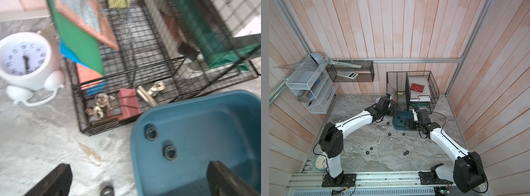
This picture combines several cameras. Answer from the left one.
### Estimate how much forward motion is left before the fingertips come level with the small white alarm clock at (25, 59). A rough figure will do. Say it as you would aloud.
seventeen centimetres

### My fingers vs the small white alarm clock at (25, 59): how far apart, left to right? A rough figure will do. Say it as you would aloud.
left by nineteen centimetres

